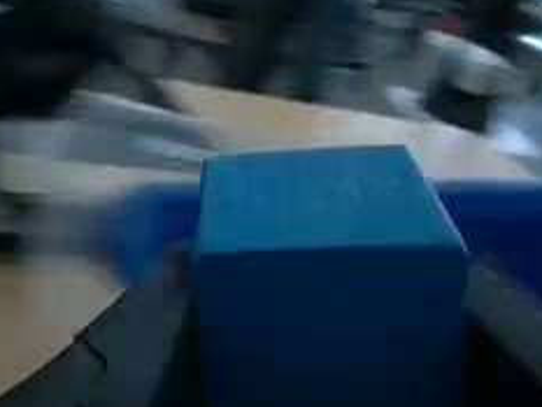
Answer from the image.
- lens-to-point at (59, 77) distance (cm): 26.1
- the point at (189, 282) distance from the point at (340, 333) (cm): 1.9
- camera-nearest of the point at (340, 333) and the point at (150, 31): point at (340, 333)
- range the point at (238, 340) to the point at (296, 375) (cm): 0.8
- z offset the point at (189, 101) from the point at (189, 282) (cm): 107.6
